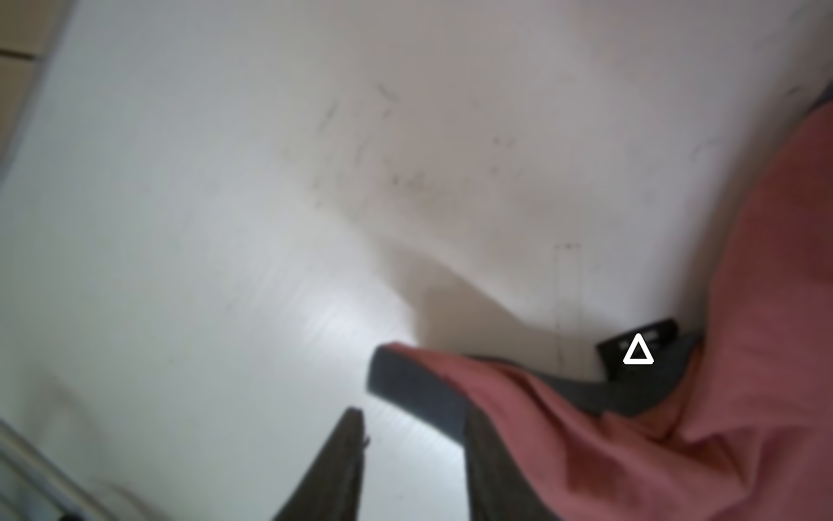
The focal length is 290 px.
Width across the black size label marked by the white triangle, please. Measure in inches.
0.7 in.
